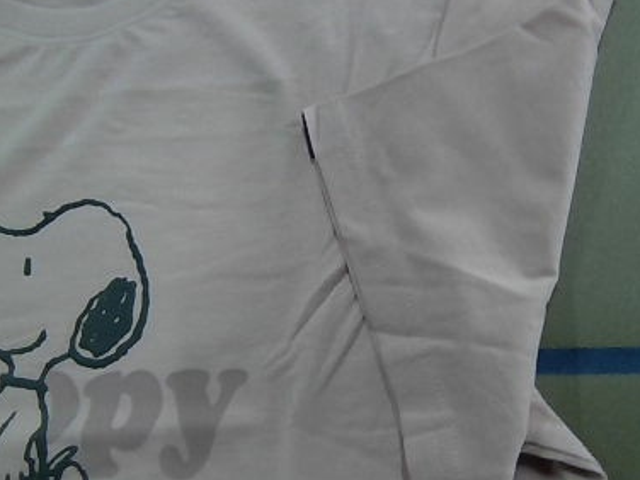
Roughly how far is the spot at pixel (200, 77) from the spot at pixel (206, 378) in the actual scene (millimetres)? 143 millimetres
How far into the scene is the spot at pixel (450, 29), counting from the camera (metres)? 0.344 metres
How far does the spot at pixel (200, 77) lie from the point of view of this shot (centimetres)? 37.7 centimetres
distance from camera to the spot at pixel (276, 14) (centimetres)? 37.5 centimetres
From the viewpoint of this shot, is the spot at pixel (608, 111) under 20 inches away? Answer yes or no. yes
